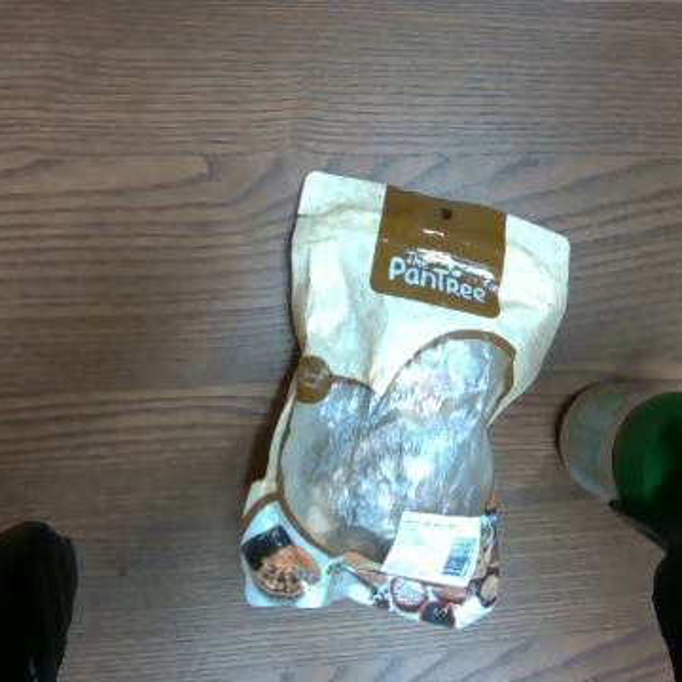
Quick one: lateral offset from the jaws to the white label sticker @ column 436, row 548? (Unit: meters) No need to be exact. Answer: Right by 0.04 m
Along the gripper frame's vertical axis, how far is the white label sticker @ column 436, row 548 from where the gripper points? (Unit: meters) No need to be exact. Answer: Down by 0.16 m
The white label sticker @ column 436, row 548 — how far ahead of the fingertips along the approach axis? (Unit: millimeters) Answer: 164 mm
